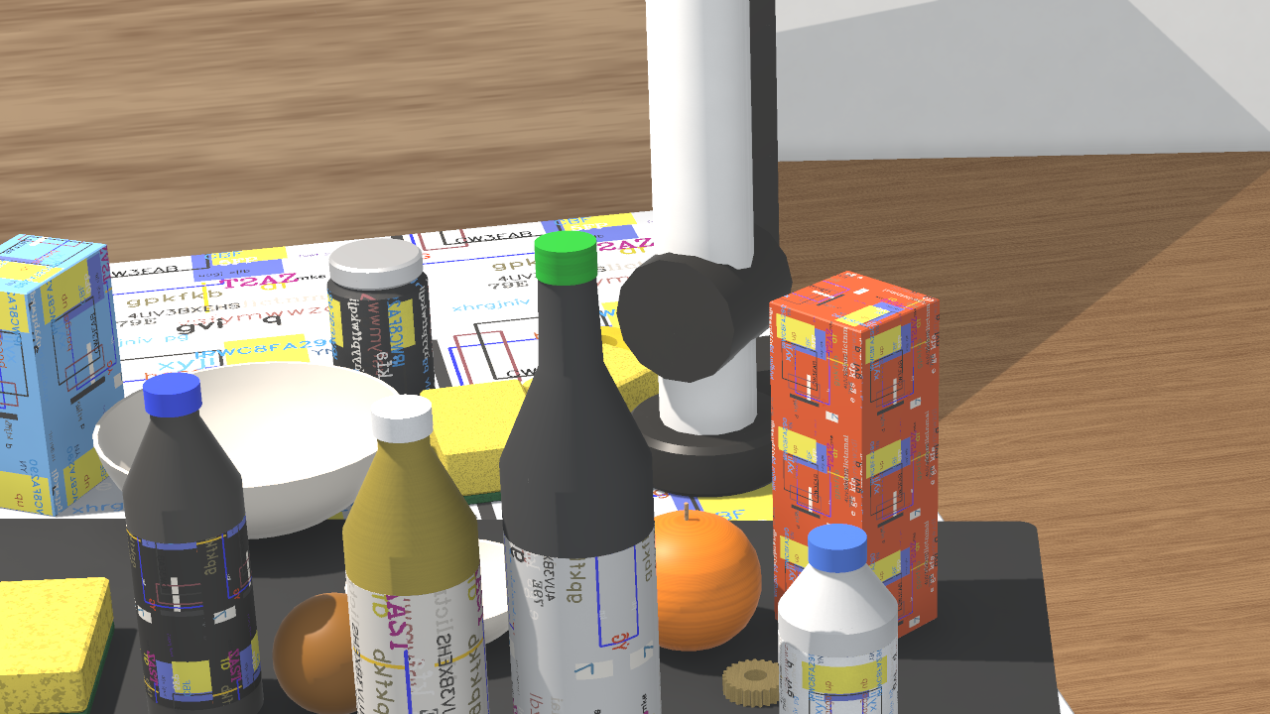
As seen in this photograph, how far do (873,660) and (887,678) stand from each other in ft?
0.06

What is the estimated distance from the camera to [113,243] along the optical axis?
85.99 inches

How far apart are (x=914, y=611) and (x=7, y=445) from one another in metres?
0.59

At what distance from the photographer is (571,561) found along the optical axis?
4.443 ft

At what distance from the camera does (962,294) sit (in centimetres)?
454.7

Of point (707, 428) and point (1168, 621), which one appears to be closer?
point (707, 428)

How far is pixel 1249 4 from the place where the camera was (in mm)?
5051

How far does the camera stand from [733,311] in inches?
67.19

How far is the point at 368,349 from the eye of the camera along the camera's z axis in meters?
1.82

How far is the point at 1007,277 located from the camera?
4610mm

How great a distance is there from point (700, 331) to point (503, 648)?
9.97 inches

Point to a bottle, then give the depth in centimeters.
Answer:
(577, 514), 134.4 centimeters

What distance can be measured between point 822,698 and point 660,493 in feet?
1.23

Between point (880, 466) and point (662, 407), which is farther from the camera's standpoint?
point (662, 407)

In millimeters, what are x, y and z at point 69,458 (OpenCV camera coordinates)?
(-361, 65, 1773)

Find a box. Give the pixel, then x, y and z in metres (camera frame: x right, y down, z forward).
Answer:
[858,431], at (0.121, 0.041, 1.506)

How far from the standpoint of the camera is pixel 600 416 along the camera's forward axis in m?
1.34

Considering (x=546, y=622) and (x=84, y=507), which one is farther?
(x=84, y=507)

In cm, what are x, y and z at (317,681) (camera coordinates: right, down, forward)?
(-17.0, 17.4, 148.5)
